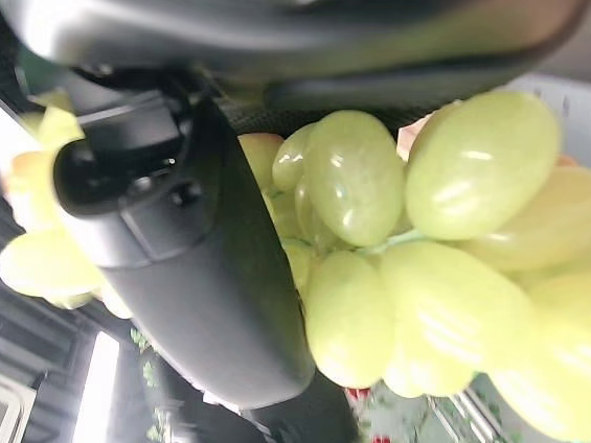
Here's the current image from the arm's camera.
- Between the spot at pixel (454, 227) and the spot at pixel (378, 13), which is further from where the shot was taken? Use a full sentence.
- Of the spot at pixel (378, 13) and the spot at pixel (454, 227), the camera is farther from the spot at pixel (454, 227).
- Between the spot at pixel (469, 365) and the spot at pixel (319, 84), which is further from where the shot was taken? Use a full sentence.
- Of the spot at pixel (319, 84) and the spot at pixel (469, 365), the camera is farther from the spot at pixel (469, 365).
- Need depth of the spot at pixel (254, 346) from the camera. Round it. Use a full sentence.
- The depth of the spot at pixel (254, 346) is 7 cm.
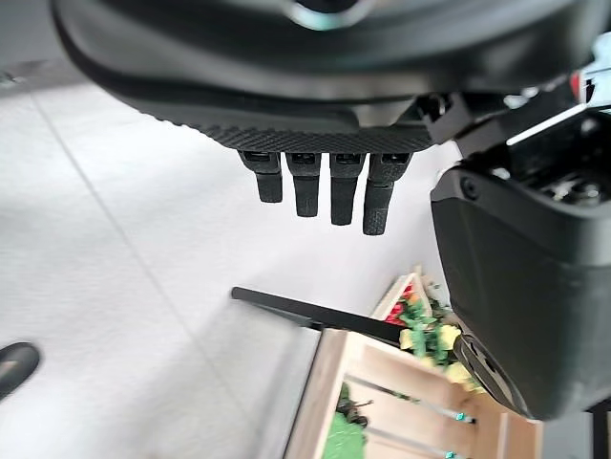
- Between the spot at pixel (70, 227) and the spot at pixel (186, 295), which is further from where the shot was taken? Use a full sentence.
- Of the spot at pixel (186, 295) and the spot at pixel (70, 227), the camera is farther from the spot at pixel (186, 295).
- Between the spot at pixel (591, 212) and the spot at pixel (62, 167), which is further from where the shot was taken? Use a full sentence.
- Of the spot at pixel (62, 167) and the spot at pixel (591, 212), the camera is farther from the spot at pixel (62, 167).
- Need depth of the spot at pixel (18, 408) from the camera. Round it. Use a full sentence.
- The depth of the spot at pixel (18, 408) is 47 cm.
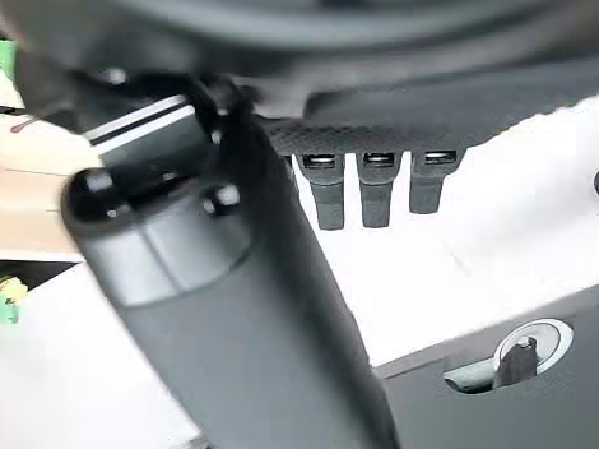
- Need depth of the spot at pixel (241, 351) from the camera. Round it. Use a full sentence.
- The depth of the spot at pixel (241, 351) is 6 cm.
